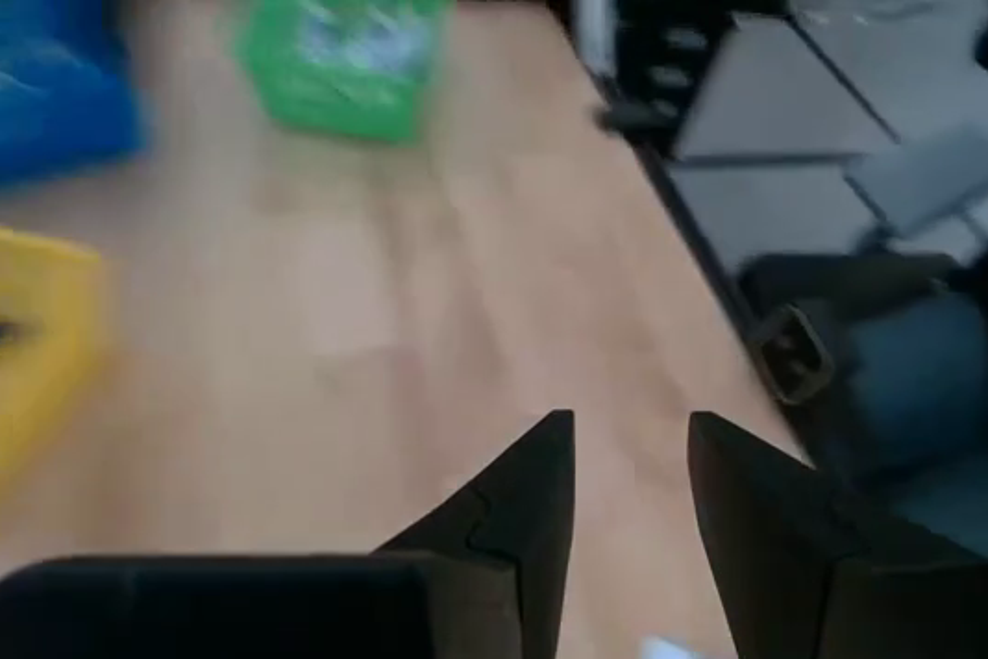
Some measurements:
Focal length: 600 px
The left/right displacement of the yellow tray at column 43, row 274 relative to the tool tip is 24 cm to the left.
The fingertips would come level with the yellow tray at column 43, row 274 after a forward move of 15 cm.
